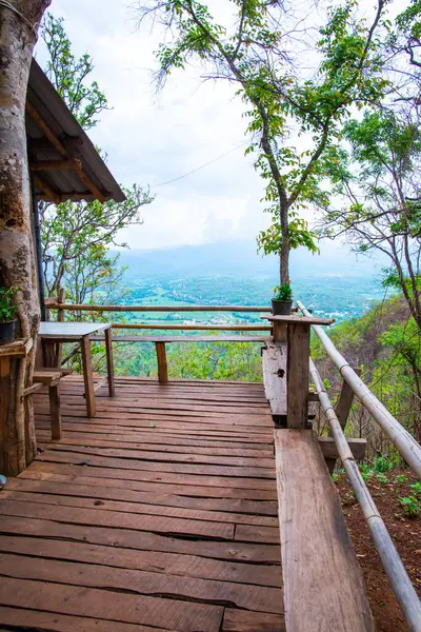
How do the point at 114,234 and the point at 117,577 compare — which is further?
the point at 114,234

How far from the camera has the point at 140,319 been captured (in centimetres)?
500

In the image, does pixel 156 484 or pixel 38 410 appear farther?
pixel 38 410

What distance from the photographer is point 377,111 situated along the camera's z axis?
24.2 ft

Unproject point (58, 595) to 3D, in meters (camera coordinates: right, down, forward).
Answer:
(-0.58, 1.06, 1.44)

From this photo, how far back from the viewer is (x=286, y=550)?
59.6 inches

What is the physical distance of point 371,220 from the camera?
7.29 metres

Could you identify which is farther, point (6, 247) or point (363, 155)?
point (363, 155)

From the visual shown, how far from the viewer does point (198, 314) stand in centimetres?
560

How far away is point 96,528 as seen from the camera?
1839 mm

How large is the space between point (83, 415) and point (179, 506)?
5.39 feet

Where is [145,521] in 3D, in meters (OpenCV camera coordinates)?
(-0.32, 1.03, 1.88)

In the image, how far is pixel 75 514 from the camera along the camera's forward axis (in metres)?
1.95

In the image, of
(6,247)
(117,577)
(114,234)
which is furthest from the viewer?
(114,234)

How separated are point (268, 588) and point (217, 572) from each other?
217 mm

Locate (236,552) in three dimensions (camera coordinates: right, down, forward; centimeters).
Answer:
(11, 104, 166)

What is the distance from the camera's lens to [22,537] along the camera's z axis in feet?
5.86

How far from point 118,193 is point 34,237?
1.09 m

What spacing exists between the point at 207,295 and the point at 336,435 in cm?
794

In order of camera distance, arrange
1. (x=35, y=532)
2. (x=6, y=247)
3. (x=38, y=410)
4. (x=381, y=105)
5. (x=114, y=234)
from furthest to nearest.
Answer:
(x=114, y=234)
(x=381, y=105)
(x=38, y=410)
(x=6, y=247)
(x=35, y=532)

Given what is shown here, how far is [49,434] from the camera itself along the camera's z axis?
2.96 metres

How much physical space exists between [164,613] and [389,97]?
7896mm

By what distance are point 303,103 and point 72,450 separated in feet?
20.8
